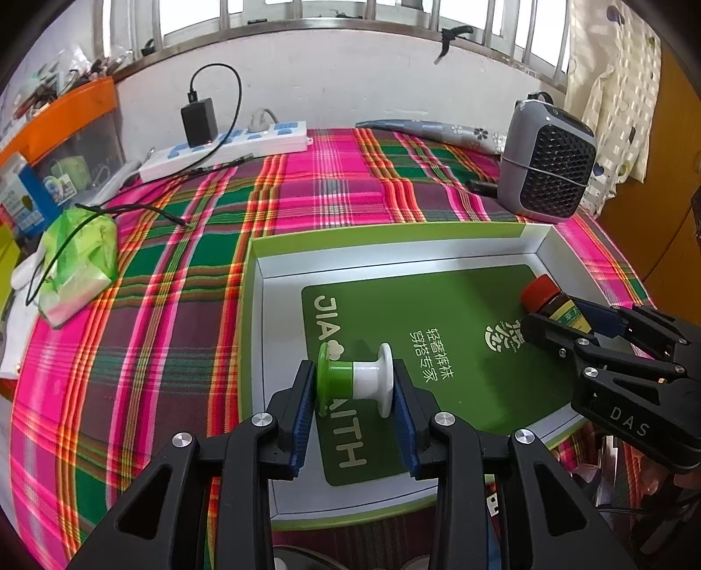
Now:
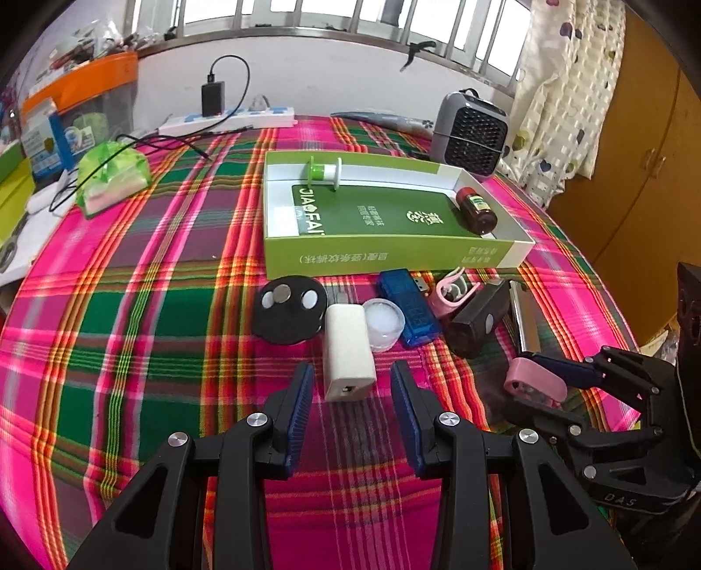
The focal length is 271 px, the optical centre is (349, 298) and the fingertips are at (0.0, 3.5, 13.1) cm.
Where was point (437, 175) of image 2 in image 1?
[519, 239]
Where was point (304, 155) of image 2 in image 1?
[318, 233]
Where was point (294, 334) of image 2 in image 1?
out of view
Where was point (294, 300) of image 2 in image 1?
out of view
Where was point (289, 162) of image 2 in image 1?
[295, 250]
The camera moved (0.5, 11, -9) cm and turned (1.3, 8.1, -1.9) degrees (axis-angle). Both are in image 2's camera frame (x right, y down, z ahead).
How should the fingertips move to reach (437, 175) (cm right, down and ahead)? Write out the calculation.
Same point in image 1: (519, 239)
Lens distortion: too large to triangulate
Depth: about 29.4 cm
Right of the camera: about 10.7 cm
Down from the camera: about -15.0 cm
Offset = (right, down, depth) - fingertips = (10.7, -15.0, 29.4) - (0.0, 3.5, 13.1) = (10.7, -18.5, 16.3) cm
If I closed now, would that point be between the fingertips? no
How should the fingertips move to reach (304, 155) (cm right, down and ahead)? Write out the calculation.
Same point in image 1: (318, 233)
Lens distortion: too large to triangulate
Depth: about 24.1 cm
Right of the camera: about -4.5 cm
Down from the camera: about -14.3 cm
Offset = (right, down, depth) - fingertips = (-4.5, -14.3, 24.1) - (0.0, 3.5, 13.1) = (-4.5, -17.8, 11.0) cm
If I closed now, would that point be between the fingertips? no
